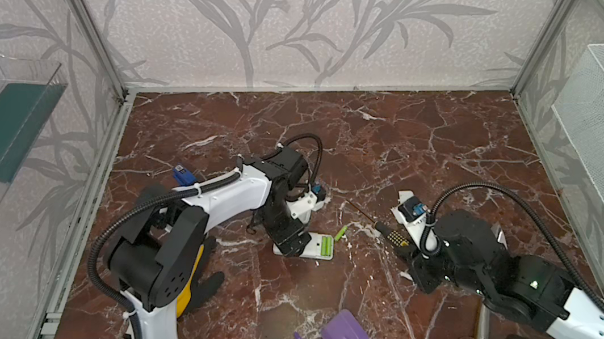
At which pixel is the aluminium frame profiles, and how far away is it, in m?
(129, 94), 1.279 m
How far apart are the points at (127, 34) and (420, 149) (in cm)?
84.9
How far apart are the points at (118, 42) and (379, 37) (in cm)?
72.3
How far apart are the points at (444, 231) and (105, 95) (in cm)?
103.8
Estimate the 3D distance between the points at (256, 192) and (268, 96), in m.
0.623
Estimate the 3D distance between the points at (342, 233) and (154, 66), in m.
0.725
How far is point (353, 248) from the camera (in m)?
0.939
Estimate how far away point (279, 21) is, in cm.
111.6
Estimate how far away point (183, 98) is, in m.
1.239
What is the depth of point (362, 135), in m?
1.148
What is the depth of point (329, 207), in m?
0.999
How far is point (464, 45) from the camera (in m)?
1.178
